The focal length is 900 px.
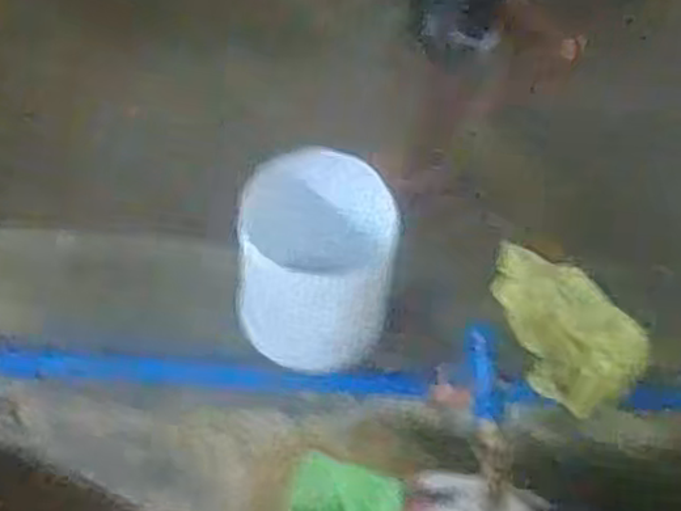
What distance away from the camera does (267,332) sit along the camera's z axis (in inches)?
35.24

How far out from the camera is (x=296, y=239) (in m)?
0.877

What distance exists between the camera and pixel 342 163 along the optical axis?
858 millimetres

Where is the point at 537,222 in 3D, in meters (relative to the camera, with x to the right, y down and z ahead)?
(0.419, -0.071, 1.928)

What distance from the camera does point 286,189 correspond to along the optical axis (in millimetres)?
863

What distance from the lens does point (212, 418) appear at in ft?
3.829

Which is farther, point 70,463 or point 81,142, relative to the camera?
point 81,142

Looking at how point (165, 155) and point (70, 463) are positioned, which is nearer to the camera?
point (70, 463)

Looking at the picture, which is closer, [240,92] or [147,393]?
[147,393]

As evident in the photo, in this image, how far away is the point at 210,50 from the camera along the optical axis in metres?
2.803

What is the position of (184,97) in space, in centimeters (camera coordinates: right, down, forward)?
(-48.6, -49.0, 279.3)

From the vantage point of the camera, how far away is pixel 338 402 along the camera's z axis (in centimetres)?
107.0

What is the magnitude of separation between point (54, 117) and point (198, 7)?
54.7cm

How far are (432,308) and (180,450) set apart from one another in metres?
0.853

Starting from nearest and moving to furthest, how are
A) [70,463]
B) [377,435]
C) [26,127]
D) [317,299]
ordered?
[317,299] → [377,435] → [70,463] → [26,127]

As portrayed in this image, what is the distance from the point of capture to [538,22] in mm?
1761

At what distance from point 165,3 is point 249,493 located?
6.368 ft

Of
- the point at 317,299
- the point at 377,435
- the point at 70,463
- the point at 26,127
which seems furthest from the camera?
the point at 26,127

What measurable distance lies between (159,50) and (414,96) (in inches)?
47.14

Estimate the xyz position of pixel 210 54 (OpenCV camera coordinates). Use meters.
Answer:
(-0.406, -0.626, 2.804)

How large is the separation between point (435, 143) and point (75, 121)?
1312 millimetres

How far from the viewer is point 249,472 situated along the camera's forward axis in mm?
1138

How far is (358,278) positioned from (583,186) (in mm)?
1160
